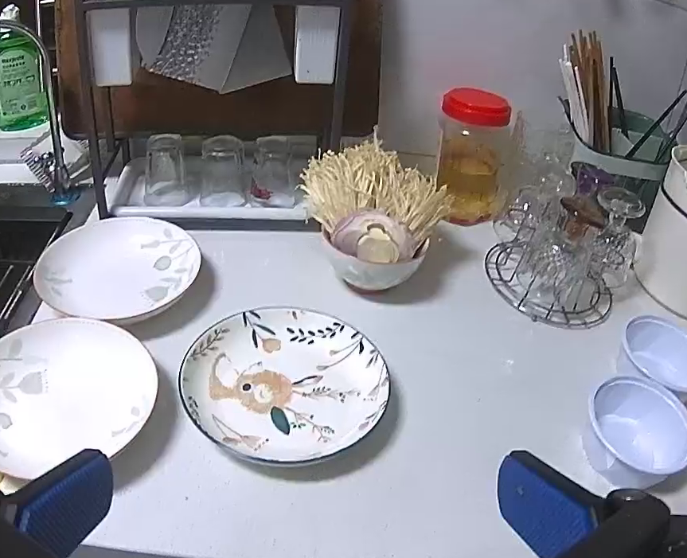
distance from camera to the point at [165, 29] in centimetres? Around 58 cm
From the camera's point of view, is the point at [552, 437] more than 80 cm away? Nope
Which is at a greater distance from the camera, the point at [224, 145] or the point at [613, 442]? The point at [224, 145]
How far off is the point at [122, 5] from whoever took this picture in centimetres? Around 55 cm
I need to know which is nearer the camera, the point at [352, 325] or the point at [335, 427]. The point at [335, 427]
Work out how far the point at [224, 145] is from the point at [552, 437]. Use centimetres. Around 51 cm
